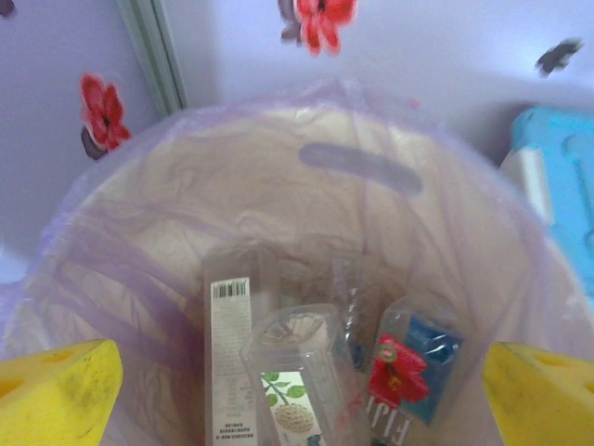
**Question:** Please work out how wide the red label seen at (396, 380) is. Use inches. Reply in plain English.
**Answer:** A grasp on the red label seen at (396, 380) requires a jaw opening of about 1.4 in.

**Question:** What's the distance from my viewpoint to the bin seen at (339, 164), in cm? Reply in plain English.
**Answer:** Relative to the camera, the bin seen at (339, 164) sits at a depth of 24.7 cm.

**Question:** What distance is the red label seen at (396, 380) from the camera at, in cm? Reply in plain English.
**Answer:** The z-distance from the camera to the red label seen at (396, 380) is 25.6 cm.

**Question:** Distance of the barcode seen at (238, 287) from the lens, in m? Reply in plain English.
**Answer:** Measured from the camera, the barcode seen at (238, 287) is 0.286 m away.

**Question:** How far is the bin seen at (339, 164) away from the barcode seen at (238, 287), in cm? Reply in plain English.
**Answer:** The real-world distance between the bin seen at (339, 164) and the barcode seen at (238, 287) is approximately 12.3 cm.

